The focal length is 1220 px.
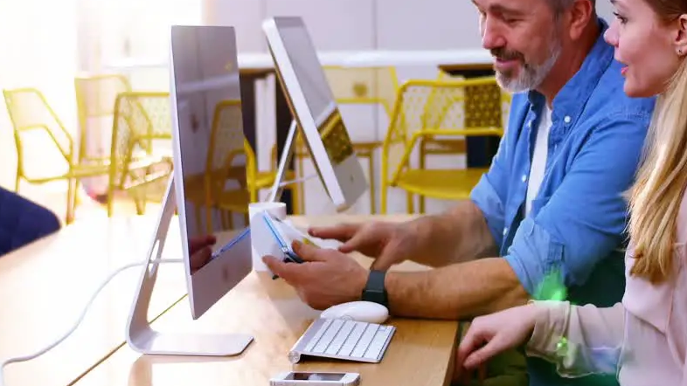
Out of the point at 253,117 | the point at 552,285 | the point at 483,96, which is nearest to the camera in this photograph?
the point at 552,285

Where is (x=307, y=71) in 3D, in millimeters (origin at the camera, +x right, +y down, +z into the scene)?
(-71, -239, 2386)

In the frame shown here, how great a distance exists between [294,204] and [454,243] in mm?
2777

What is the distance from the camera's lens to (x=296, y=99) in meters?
2.17

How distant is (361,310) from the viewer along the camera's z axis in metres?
1.92

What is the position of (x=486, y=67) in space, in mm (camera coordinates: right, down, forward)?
(634, -557, 5384)

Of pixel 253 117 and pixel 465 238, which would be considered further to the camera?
pixel 253 117

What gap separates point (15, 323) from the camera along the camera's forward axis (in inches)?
80.1

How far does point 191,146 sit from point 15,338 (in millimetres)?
491

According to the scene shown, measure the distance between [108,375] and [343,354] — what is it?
1.07 ft

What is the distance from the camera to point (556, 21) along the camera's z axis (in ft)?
7.34

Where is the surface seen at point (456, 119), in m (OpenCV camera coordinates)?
(0.47, -0.31, 5.04)

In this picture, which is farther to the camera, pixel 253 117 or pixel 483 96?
pixel 253 117

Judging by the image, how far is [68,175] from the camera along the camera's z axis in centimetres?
598

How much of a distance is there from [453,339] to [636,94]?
46 centimetres

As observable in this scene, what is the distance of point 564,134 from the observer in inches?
87.5

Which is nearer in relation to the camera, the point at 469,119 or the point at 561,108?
the point at 561,108

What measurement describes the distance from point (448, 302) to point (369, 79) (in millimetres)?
3581

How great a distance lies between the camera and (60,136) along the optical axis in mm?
9155

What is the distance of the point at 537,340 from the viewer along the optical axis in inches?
72.9

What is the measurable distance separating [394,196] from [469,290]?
392cm

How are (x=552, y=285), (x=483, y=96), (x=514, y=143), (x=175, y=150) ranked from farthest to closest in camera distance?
(x=483, y=96)
(x=514, y=143)
(x=552, y=285)
(x=175, y=150)

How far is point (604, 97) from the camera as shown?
2.12 m
